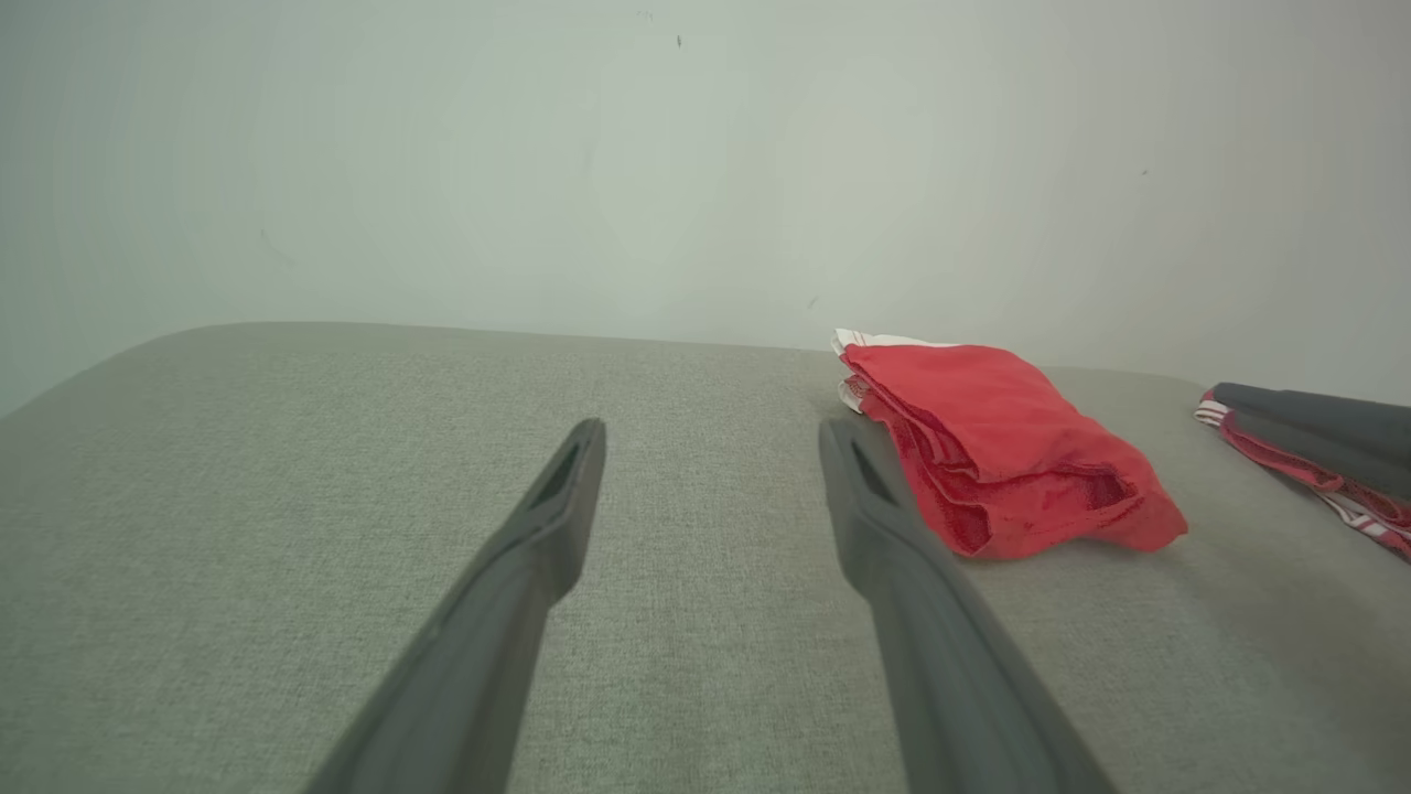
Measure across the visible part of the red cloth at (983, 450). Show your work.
True size ≈ 16.7 cm
Endpoints: (853, 345), (1090, 536)
Apparent size = sqrt((1090 - 853)^2 + (536 - 345)^2) = 304 px
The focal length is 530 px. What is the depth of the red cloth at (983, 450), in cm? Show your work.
Depth = focal length * true size / apparent size = 530 * 16.7 / 304 = 29.1 cm
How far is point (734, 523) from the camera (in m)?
0.269
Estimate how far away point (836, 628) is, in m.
0.228
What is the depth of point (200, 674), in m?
0.178
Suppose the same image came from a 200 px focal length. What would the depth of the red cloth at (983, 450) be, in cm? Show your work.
Depth = focal length * true size / apparent size = 200 * 16.7 / 304 = 11.0 cm
